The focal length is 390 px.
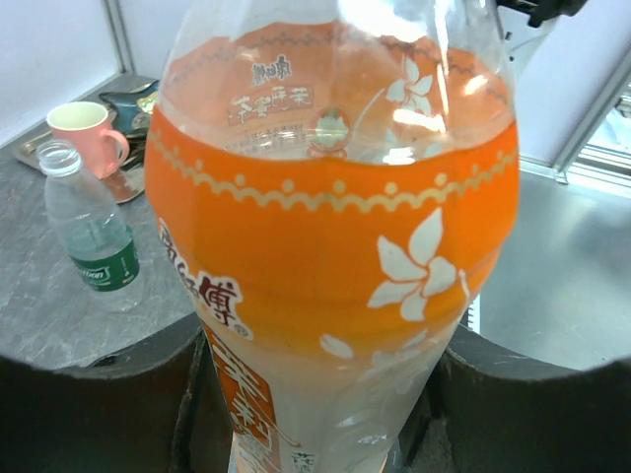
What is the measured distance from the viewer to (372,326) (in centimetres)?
6.1

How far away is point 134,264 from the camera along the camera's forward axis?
0.445 metres

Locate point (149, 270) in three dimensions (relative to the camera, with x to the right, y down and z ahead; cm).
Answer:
(-23.6, 4.4, 53.0)

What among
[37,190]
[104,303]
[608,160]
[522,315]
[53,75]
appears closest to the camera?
[104,303]

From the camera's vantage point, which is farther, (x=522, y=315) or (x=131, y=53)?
(x=131, y=53)

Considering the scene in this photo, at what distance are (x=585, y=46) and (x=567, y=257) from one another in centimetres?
35.7

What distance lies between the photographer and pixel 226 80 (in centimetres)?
6.1

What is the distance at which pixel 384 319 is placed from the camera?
61 mm

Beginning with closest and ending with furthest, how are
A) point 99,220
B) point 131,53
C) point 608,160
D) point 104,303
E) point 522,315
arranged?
point 99,220
point 104,303
point 522,315
point 608,160
point 131,53

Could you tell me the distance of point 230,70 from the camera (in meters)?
0.061

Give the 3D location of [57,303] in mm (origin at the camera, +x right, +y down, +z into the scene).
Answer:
(-331, 81, 480)

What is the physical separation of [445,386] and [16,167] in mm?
792

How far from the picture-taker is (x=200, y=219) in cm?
5.8

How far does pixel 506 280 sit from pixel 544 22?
0.359 m

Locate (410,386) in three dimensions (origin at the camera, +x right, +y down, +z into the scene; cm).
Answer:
(1.8, 3.0, 7.7)

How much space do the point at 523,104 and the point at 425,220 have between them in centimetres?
81.6

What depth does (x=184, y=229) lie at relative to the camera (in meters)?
0.060

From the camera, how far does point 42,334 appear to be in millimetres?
450

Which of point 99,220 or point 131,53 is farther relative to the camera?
point 131,53

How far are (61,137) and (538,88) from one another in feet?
2.649

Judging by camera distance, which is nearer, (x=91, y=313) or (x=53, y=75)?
(x=91, y=313)

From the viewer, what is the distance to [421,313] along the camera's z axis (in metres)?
0.063

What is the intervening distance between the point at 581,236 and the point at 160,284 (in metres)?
0.701
